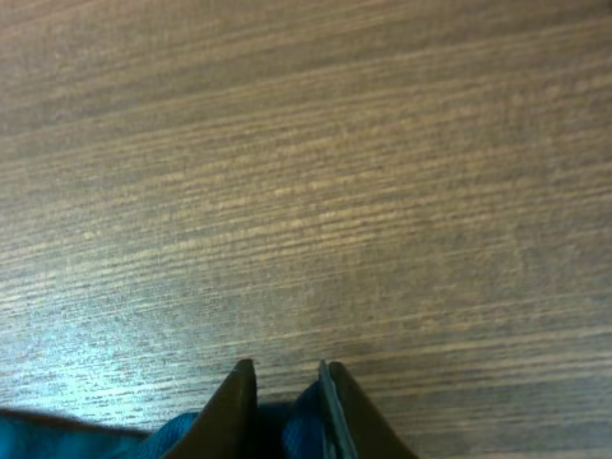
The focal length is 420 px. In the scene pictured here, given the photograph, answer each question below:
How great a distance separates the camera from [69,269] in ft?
0.478

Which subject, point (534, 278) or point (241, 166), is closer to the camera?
point (534, 278)

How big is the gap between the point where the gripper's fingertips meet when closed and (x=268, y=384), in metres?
0.028

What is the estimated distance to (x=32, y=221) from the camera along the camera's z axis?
156 mm

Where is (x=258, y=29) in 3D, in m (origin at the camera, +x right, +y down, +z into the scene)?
(-0.019, -0.078, 0.161)

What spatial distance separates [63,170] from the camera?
0.161 m

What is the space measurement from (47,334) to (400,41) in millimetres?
160

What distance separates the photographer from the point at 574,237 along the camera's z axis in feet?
0.376

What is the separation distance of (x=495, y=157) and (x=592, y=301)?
0.156ft

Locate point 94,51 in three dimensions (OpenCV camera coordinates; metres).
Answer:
(-0.092, -0.078, 0.177)

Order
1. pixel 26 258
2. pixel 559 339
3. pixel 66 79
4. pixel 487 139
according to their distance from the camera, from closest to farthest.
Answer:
pixel 559 339 → pixel 487 139 → pixel 26 258 → pixel 66 79

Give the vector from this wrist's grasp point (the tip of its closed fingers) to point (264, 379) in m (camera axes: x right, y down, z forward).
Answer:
(-0.010, 0.009, 0.025)

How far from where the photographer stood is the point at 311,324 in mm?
122

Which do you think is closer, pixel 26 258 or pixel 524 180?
pixel 524 180

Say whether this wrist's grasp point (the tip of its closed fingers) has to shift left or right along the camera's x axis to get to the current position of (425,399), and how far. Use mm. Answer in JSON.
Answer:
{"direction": "right", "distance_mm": 34}

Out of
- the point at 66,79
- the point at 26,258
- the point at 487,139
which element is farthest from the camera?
the point at 66,79

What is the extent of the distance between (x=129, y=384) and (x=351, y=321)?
0.072 metres

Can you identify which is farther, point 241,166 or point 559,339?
point 241,166

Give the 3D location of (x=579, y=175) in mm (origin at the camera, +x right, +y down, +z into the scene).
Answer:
(78, -16, 119)

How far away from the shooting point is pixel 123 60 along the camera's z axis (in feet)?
0.565

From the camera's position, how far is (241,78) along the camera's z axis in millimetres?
156

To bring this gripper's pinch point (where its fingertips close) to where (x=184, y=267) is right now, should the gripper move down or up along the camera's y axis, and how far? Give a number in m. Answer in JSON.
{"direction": "up", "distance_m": 0.022}

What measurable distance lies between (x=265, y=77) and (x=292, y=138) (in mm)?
29

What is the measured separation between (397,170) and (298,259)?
42 millimetres

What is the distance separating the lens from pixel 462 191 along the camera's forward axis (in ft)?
0.410

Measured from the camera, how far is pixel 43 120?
171mm
